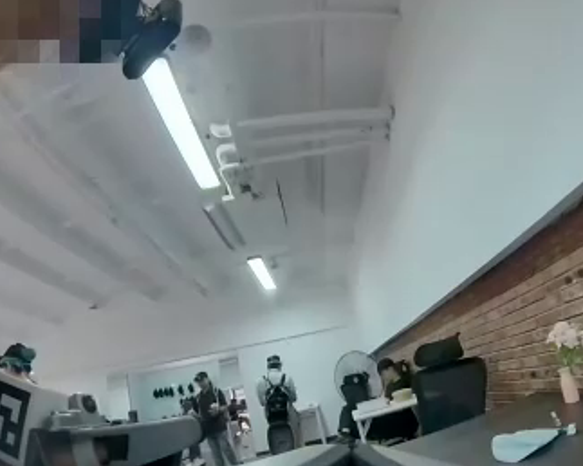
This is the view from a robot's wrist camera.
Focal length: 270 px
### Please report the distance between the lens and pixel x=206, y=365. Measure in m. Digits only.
4.97

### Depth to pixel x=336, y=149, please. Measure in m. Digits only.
2.25

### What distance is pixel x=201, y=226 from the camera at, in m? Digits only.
4.04

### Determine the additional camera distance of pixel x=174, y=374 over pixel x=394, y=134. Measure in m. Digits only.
2.80

